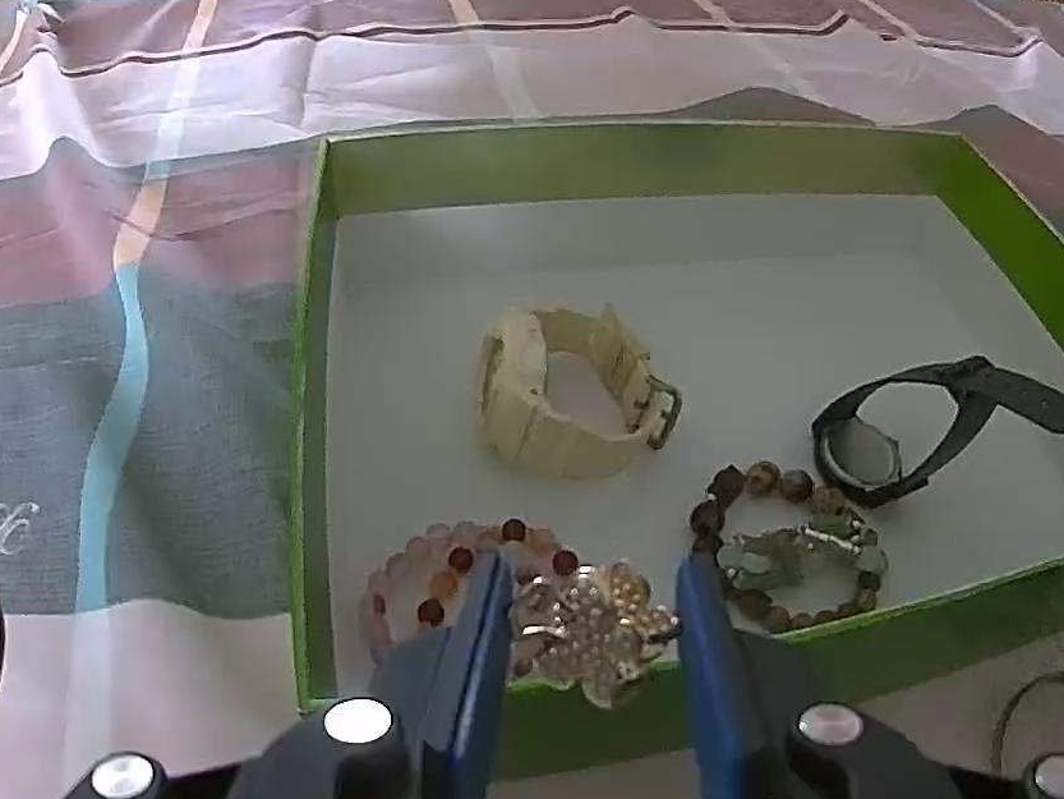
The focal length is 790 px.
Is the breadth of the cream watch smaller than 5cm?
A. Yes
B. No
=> B
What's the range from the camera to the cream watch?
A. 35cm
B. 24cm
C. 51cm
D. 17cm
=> B
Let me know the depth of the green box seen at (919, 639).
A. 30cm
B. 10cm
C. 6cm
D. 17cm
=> D
